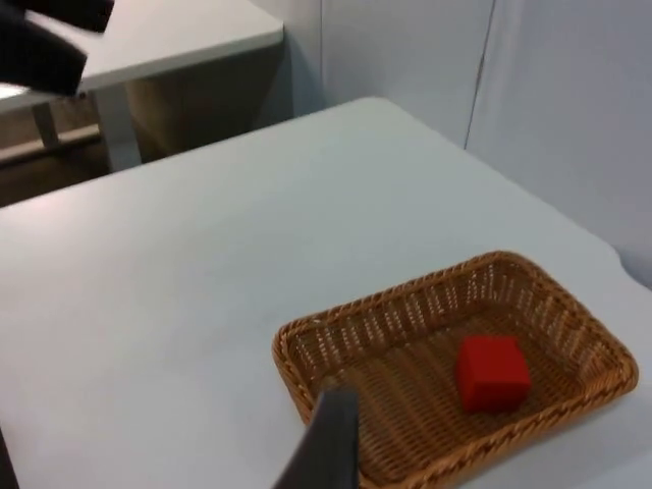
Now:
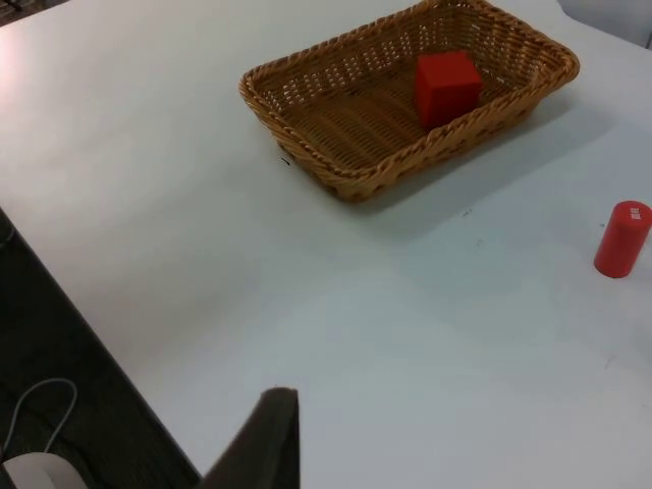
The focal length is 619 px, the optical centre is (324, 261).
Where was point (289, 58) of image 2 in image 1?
[329, 313]
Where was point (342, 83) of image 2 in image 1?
[381, 335]
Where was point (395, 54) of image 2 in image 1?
[440, 308]
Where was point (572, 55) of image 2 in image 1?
[630, 358]
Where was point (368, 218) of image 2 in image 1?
out of view
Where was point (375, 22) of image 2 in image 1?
[423, 279]
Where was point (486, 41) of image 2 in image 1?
[537, 309]
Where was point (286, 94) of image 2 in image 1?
[321, 346]
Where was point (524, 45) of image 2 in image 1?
[579, 329]
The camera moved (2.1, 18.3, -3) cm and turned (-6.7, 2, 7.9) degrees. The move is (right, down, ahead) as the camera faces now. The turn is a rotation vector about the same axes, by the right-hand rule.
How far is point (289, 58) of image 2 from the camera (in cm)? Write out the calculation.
In image 1: (329, 313)
Lens distortion: small
Without the rotation = (329, 313) rotated by (6.7, -2, -7.9) degrees = (310, 241)
Shift in y = 241 − 58 = 183 px
Pixels from centre = 241 − 261 = -20 px
Depth = (focal length × move down − pixels from centre × move ahead) ÷ shift = (619 × 18.3 − (-20) × (-3)) ÷ 183 = (11327.7 − 60) ÷ 183 = 11267.7 ÷ 183 = 61.6 cm
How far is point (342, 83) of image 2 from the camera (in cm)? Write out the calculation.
In image 1: (381, 335)
Lens distortion: small
Without the rotation = (381, 335) rotated by (6.7, -2, -7.9) degrees = (364, 255)
Shift in y = 255 − 83 = 172 px
Pixels from centre = 255 − 261 = -6 px
Depth = (focal length × move down − pixels from centre × move ahead) ÷ shift = (619 × 18.3 − (-6) × (-3)) ÷ 172 = (11327.7 − 18) ÷ 172 = 11309.7 ÷ 172 = 65.8 cm
